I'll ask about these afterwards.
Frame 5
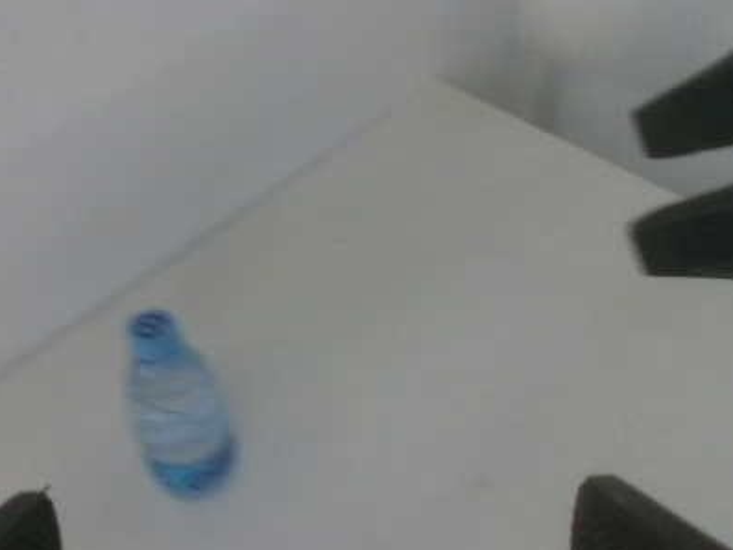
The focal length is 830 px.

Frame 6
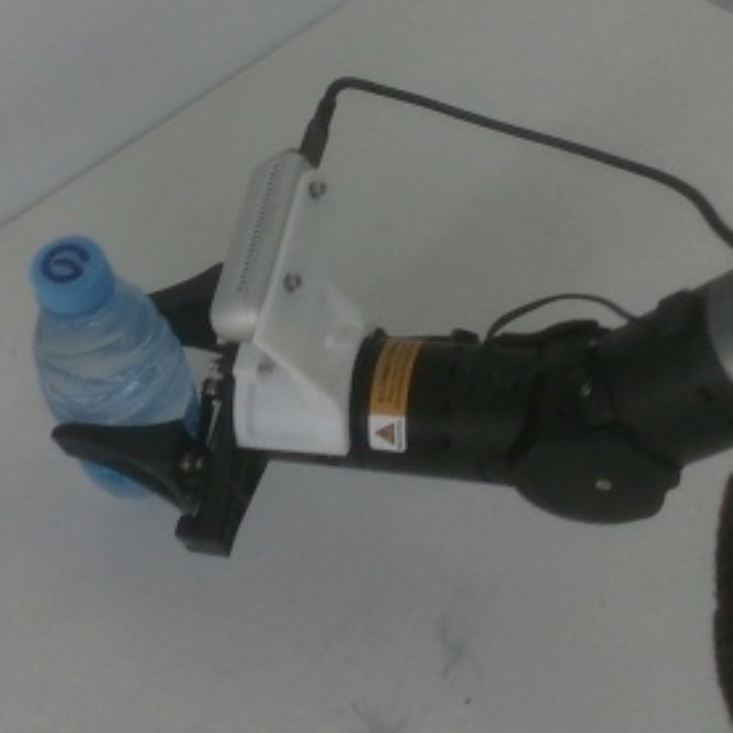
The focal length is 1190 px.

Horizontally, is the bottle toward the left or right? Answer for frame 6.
left
